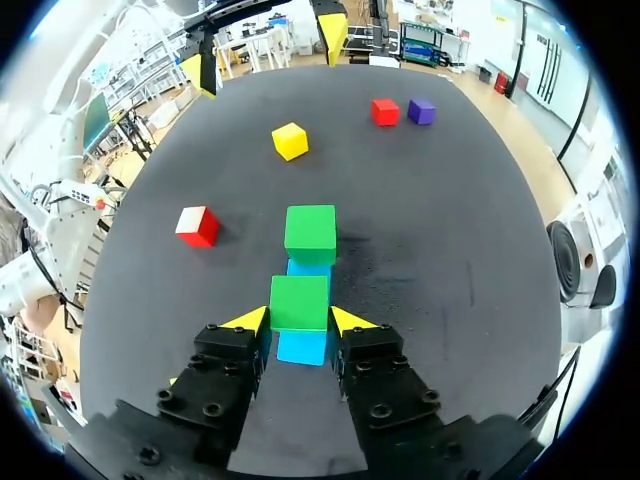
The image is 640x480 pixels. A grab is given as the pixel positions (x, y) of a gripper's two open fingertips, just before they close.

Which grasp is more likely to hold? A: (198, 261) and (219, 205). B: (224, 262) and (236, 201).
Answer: A

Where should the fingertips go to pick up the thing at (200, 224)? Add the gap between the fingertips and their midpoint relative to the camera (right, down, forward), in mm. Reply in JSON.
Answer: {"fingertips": [[188, 265], [213, 201]], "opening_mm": 77, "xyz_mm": [-109, -1, 200]}

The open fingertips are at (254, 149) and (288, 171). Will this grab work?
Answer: No

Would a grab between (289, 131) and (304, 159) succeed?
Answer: Yes

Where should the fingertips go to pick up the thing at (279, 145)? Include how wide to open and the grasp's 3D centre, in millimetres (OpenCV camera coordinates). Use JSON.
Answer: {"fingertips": [[272, 156], [310, 137]], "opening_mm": 54, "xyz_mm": [-17, -105, 243]}

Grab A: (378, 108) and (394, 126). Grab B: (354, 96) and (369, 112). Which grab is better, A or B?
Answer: A

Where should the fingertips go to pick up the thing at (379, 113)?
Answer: [[366, 117], [400, 116]]

